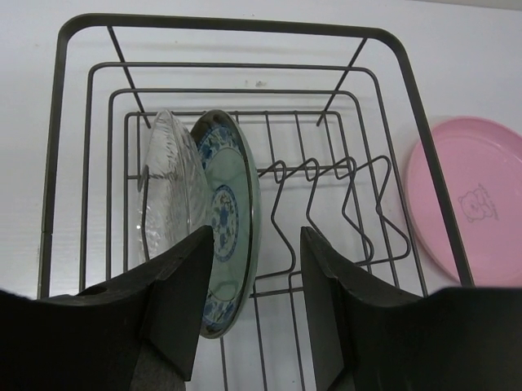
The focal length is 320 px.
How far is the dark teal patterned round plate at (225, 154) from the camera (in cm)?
19.1
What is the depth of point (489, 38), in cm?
44.6
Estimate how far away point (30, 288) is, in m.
0.253
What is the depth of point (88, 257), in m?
0.268
